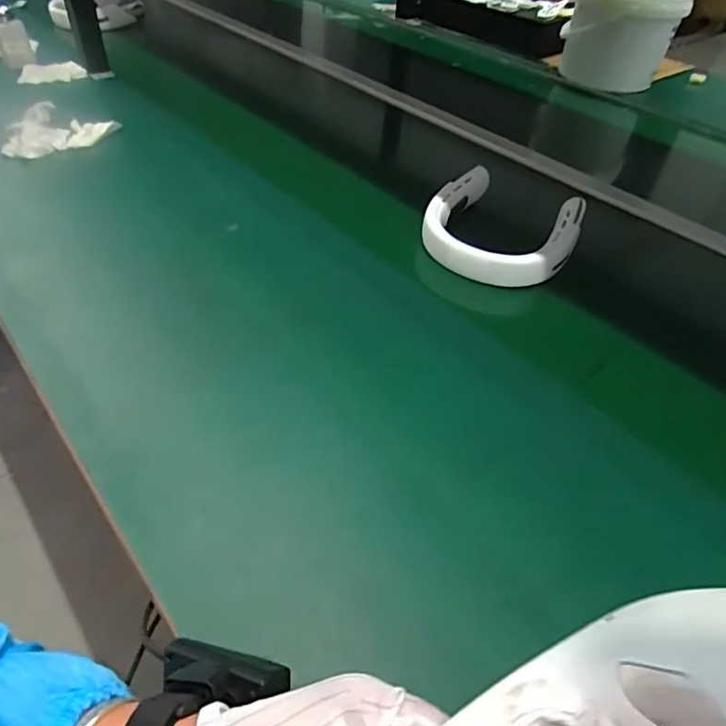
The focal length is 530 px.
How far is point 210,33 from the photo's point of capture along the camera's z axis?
1655mm

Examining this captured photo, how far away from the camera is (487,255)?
2.028 feet

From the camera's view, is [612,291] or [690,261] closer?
[690,261]

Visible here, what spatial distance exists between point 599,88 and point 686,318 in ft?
2.268

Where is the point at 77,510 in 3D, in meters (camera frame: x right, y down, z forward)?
(-0.638, 0.327, 1.182)

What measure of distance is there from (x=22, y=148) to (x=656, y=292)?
154.1 cm

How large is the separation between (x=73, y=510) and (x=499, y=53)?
5.057ft

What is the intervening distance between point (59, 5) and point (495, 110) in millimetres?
1171

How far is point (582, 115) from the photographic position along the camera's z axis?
1.258 metres

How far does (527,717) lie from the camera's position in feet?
0.753

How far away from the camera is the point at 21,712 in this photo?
0.261 m

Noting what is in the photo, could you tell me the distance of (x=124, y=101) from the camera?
3.202ft

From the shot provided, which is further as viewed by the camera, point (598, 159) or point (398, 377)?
point (598, 159)

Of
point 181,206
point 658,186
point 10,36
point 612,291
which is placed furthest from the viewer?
point 612,291

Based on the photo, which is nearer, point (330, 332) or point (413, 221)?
point (330, 332)

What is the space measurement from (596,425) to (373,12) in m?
1.702

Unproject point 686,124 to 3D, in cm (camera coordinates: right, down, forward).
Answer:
(67.1, -49.8, 109.4)

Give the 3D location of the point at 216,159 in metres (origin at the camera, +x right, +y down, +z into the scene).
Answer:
(-0.228, -0.316, 0.796)

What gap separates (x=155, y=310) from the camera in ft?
1.845

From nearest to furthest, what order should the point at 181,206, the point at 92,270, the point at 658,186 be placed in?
the point at 92,270 < the point at 181,206 < the point at 658,186

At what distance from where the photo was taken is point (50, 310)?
0.538m

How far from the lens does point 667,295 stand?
4.922 feet

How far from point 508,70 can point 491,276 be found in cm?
97.7
